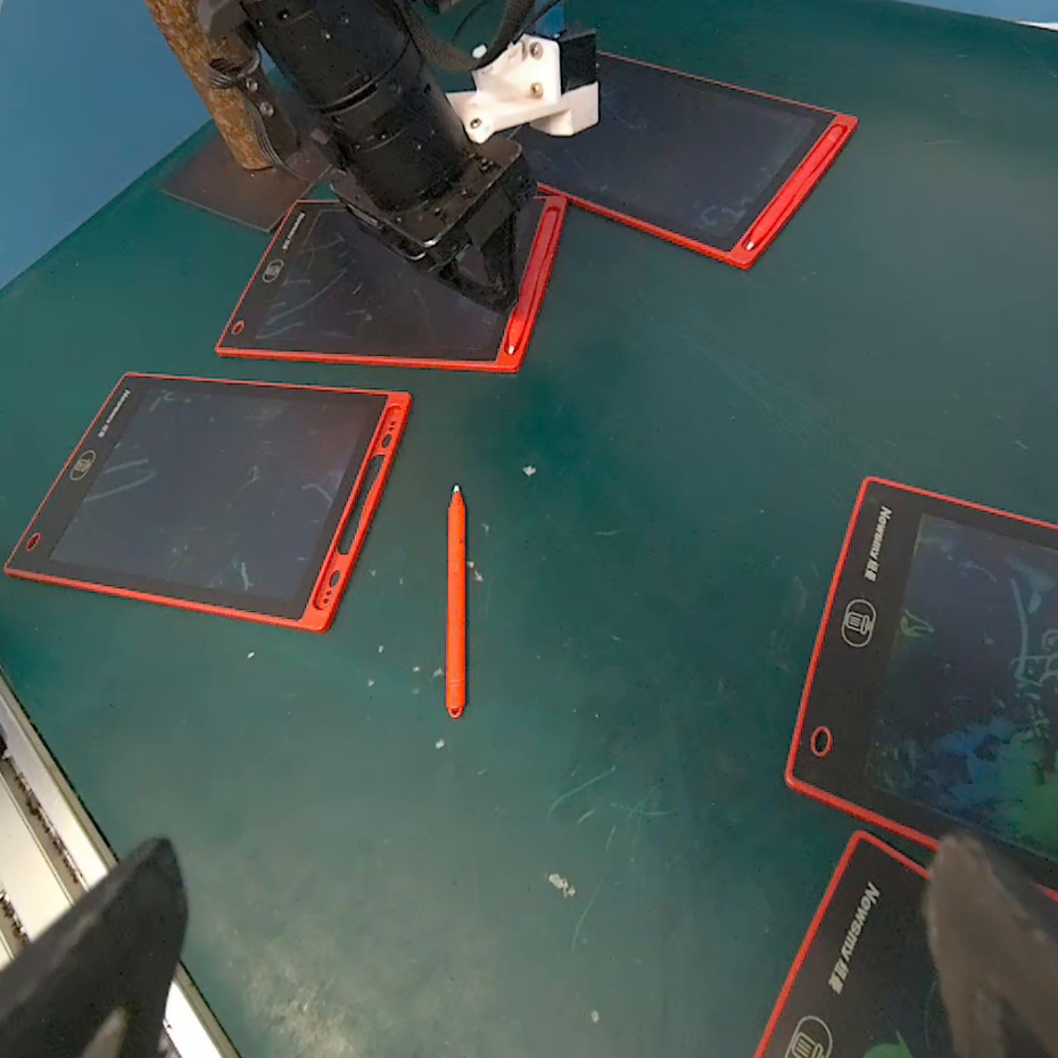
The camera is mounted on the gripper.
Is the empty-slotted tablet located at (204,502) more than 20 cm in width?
no
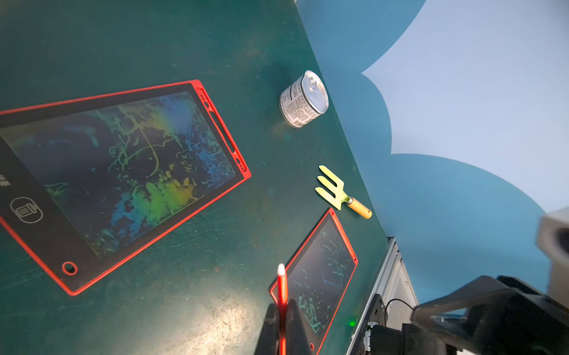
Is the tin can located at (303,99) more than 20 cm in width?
no
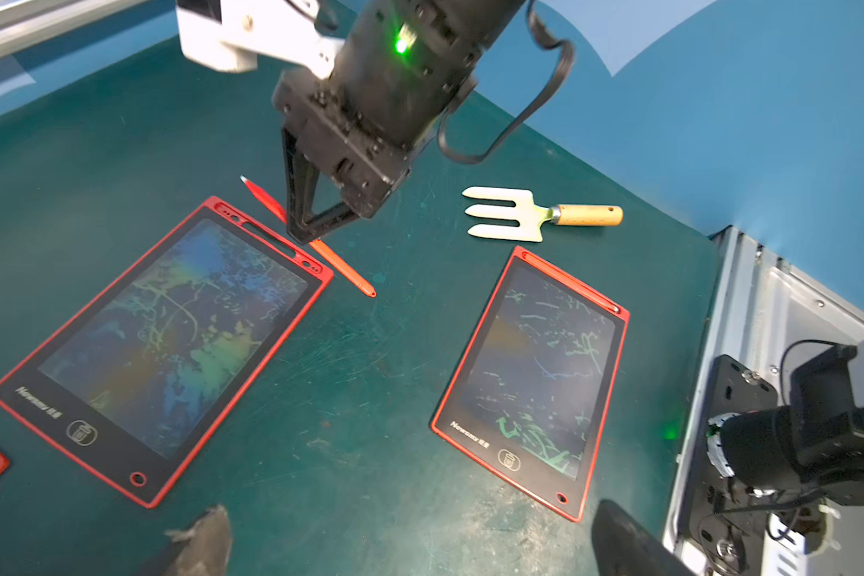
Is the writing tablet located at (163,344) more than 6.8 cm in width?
yes
